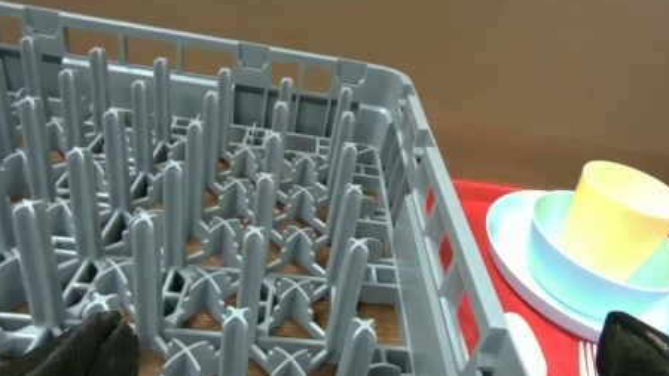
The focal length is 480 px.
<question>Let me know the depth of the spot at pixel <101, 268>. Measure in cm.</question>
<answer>The camera is 31.2 cm from the spot at pixel <101, 268>.</answer>
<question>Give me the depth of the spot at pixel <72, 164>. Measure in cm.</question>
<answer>The spot at pixel <72, 164> sits about 28.1 cm away.</answer>
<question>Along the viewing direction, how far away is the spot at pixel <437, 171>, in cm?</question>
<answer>Roughly 31.3 cm from the viewpoint.</answer>
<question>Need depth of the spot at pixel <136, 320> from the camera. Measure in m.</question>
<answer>Roughly 0.270 m.</answer>
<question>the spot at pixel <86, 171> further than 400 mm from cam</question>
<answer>Nope.</answer>
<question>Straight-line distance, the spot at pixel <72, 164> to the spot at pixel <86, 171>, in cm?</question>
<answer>Close to 0.9 cm.</answer>
